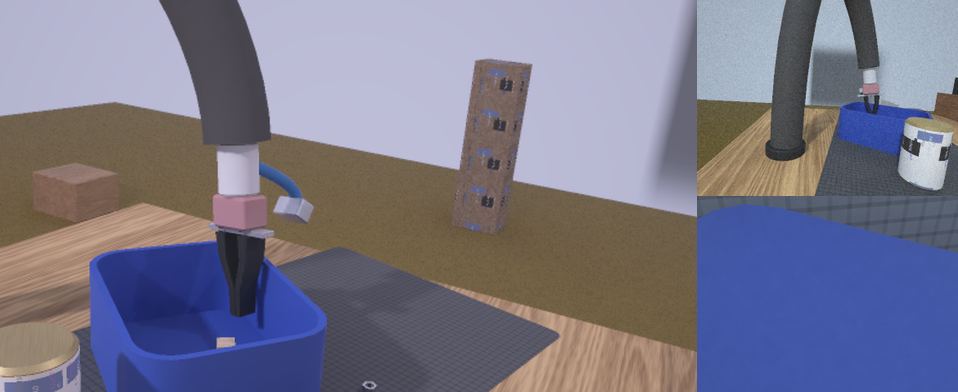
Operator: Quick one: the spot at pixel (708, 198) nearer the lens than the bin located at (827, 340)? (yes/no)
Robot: no
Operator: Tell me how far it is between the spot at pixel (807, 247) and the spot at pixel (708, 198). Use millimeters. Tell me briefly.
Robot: Looks like 46 mm.
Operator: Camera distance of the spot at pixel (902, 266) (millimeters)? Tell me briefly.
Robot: I'd say 114 mm.
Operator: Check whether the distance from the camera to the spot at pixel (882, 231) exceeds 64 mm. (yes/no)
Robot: yes
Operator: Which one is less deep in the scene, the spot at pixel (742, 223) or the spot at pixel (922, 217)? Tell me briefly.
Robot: The spot at pixel (742, 223), by the look of it.
